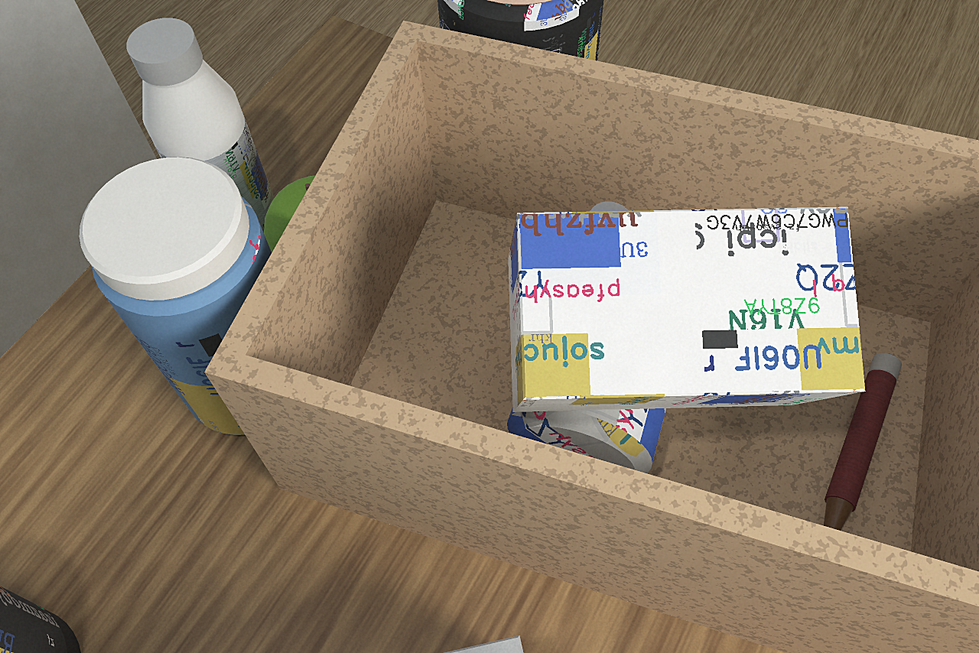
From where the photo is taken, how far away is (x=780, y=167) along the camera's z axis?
15.73 inches

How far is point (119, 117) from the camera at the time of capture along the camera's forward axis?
0.897 m

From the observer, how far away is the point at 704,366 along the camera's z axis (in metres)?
0.297

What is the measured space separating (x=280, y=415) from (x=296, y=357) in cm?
4.3

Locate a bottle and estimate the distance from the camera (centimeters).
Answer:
(195, 108), 40.4 centimeters

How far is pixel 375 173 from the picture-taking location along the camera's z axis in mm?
402

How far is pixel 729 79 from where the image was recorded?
1.647 metres

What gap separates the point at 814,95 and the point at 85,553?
5.083 ft

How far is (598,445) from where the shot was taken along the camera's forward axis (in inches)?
14.45

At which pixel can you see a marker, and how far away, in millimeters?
[861,440], 408 millimeters

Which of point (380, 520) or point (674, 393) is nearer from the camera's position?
point (674, 393)

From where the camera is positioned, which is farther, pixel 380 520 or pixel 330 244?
pixel 380 520

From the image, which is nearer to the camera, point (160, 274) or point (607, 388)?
point (607, 388)

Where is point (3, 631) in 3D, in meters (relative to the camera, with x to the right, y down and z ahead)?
(-0.180, 0.113, 0.322)

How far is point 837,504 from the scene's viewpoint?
1.293 ft

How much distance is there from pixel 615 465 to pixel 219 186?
0.186 metres

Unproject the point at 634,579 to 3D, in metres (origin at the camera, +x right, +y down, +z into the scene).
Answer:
(0.060, 0.105, 0.359)

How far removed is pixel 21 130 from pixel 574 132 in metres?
0.609

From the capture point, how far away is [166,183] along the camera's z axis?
342mm
